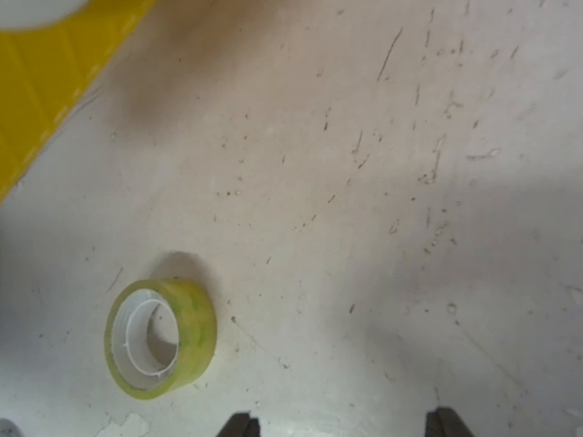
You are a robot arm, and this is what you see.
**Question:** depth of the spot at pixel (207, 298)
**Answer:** 16.5 centimeters

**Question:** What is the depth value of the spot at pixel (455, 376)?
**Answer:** 11.6 centimeters

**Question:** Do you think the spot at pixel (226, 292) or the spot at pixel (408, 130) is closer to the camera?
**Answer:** The spot at pixel (408, 130)

